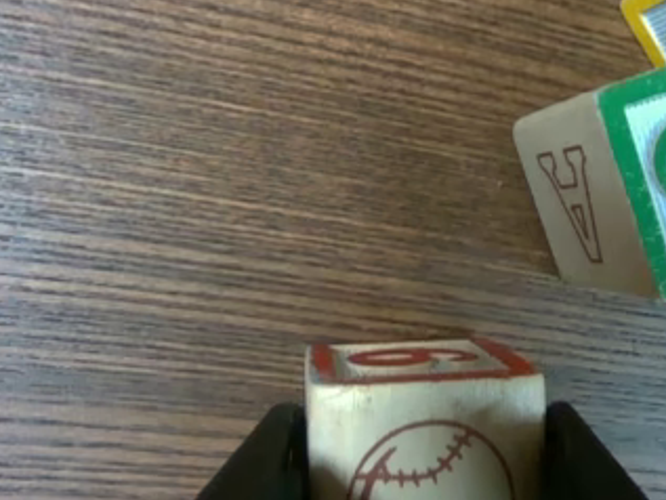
1. The pale cube located at (427, 467) — depth? Report lengths in centimetres. If something is missing from the image, reply "unknown".
Maybe 8.2 cm.
2. Let me know the depth of point (393, 251). Report lengths in centimetres.
That's 11.1 cm.
3. For the log: distance between point (11, 293) and point (446, 72)? Report lengths in centimetres.
7.4 cm or so.
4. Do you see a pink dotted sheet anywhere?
no
